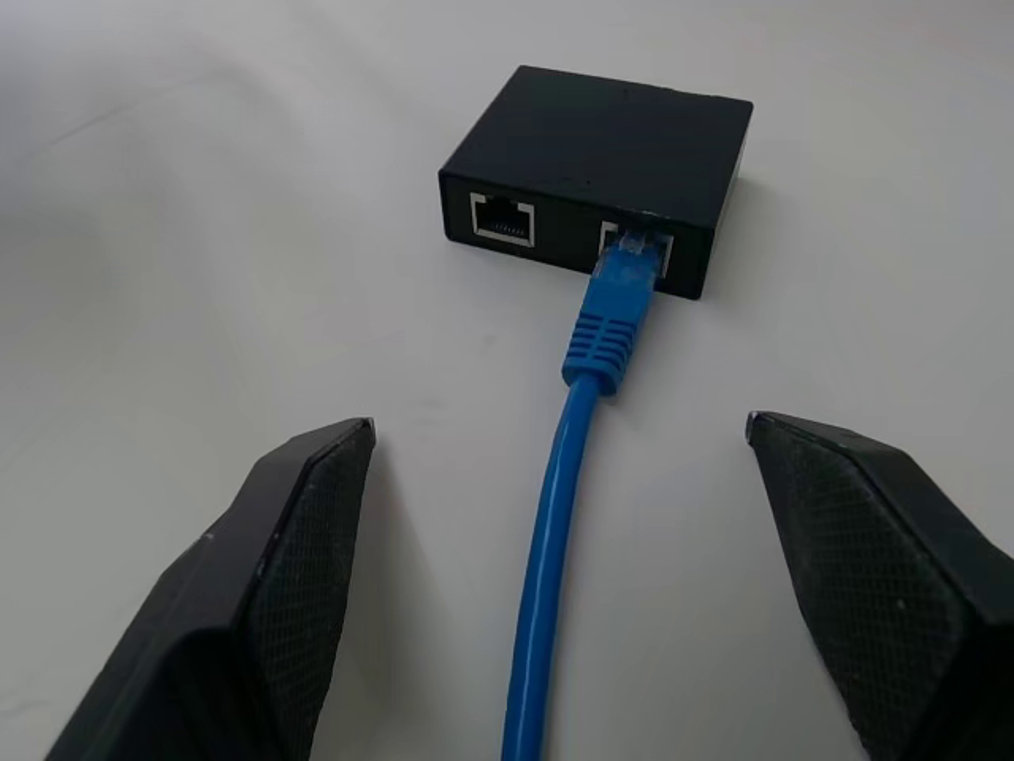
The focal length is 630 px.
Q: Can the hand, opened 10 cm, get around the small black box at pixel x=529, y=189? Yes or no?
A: Yes.
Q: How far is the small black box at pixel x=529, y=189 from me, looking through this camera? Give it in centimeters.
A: Approx. 12.8 cm.
